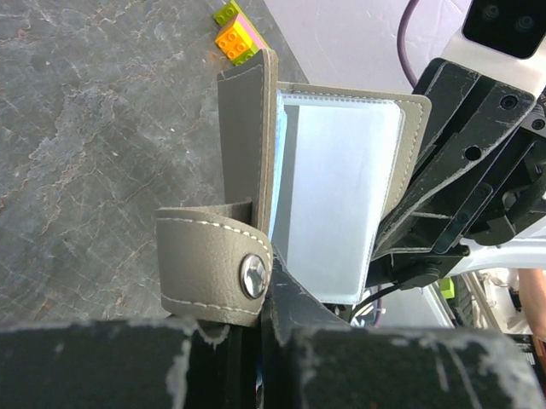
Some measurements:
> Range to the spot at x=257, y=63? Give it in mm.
96 mm
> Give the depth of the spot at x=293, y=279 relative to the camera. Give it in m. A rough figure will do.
0.10 m
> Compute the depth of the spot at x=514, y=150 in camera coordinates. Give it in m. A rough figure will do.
0.22 m
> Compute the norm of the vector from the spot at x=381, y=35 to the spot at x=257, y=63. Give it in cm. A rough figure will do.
61 cm
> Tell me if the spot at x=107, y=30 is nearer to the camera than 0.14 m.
no
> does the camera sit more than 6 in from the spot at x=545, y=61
yes
